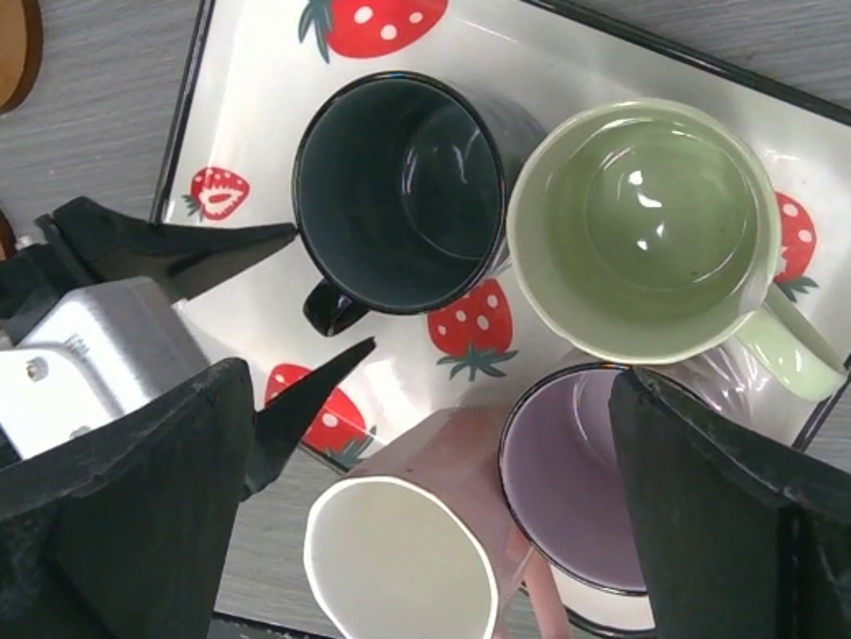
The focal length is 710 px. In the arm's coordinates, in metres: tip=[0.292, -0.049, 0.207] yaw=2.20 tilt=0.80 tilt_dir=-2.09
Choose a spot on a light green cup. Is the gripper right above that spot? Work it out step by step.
Light green cup: pixel (644, 232)
Going straight down, the gripper lands at: (570, 286)
Offset right in the picture ≈ 0.020 m
Offset up in the picture ≈ 0.016 m
Picture right, in the arm's axes = (cos(yaw), sin(yaw)) = (cos(2.20), sin(2.20)) = (-0.589, 0.808)
Picture up, in the arm's axes = (-sin(yaw), cos(yaw)) = (-0.808, -0.589)
Move = offset right × picture right + offset up × picture up = 0.020 × (-0.589, 0.808) + 0.016 × (-0.808, -0.589) = (-0.025, 0.007) m
Target = tip + move = (0.292, -0.049) + (-0.025, 0.007) = (0.267, -0.042) m
Distance to move = √((-0.025)² + 0.007²) = 0.026 m
Lined up (within 0.02 m)? 0.026 ≥ 0.02, so no
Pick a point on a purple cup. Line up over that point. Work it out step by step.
Purple cup: pixel (557, 462)
Going straight down, the gripper lands at: (570, 286)
Offset right in the picture ≈ -0.006 m
Offset up in the picture ≈ -0.077 m
Picture right, in the arm's axes = (cos(yaw), sin(yaw)) = (cos(2.20), sin(2.20)) = (-0.589, 0.808)
Picture up, in the arm's axes = (-sin(yaw), cos(yaw)) = (-0.808, -0.589)
Move = offset right × picture right + offset up × picture up = -0.006 × (-0.589, 0.808) + (-0.077) × (-0.808, -0.589) = (0.066, 0.041) m
Target = tip + move = (0.292, -0.049) + (0.066, 0.041) = (0.358, -0.008) m
Distance to move = √(0.066² + 0.041²) = 0.078 m
Lined up before the move (within 0.02 m)? 0.078 ≥ 0.02, so no
